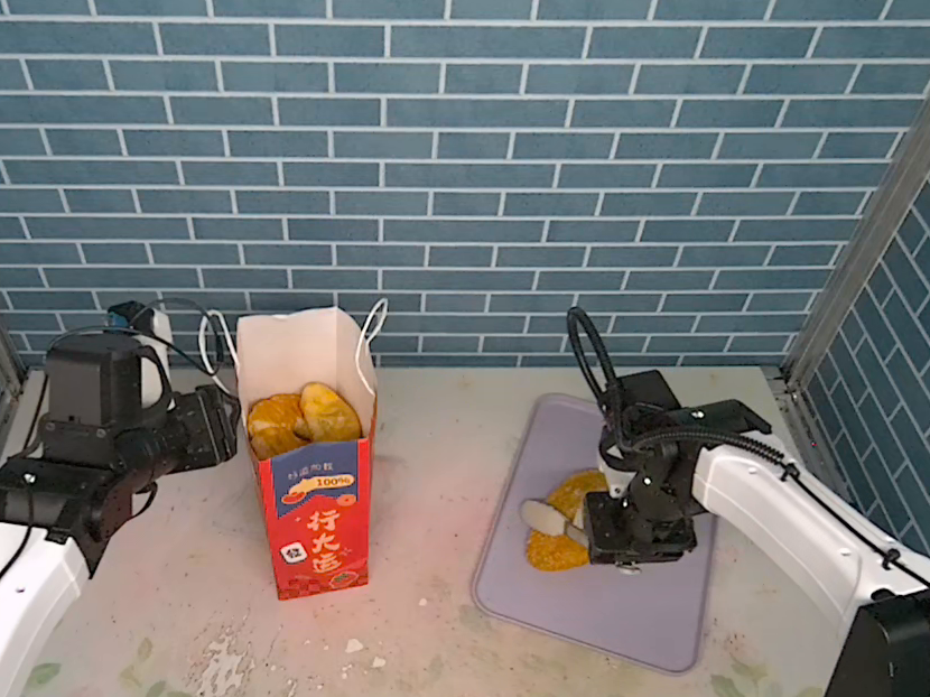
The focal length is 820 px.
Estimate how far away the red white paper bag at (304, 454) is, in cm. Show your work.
Opposite edges: (293, 312), (316, 596)
Actual size ≈ 33.1 cm
Size in pixels = sqrt((316 - 293)^2 + (596 - 312)^2) = 285 px
Distance = focal length * actual size / size in pixels = 820 * 33.1 / 285 = 95.2 cm
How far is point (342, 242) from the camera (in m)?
1.11
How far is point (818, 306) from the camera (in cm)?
119.2
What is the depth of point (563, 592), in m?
1.00
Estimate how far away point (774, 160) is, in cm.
102.0
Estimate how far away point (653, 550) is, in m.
0.81
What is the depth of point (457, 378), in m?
1.24
